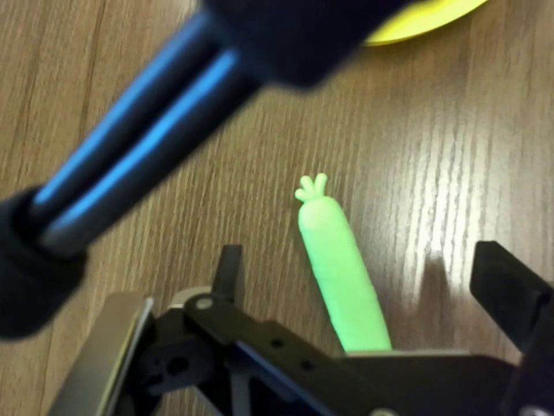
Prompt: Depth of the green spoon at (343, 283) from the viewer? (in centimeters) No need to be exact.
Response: 18 centimeters

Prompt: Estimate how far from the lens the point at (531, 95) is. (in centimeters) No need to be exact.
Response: 20 centimeters

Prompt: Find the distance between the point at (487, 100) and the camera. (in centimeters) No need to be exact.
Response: 20 centimeters

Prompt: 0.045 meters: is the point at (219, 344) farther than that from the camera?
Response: yep

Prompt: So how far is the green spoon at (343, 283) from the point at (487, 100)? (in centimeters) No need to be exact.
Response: 11 centimeters

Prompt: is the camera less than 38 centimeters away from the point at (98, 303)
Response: yep

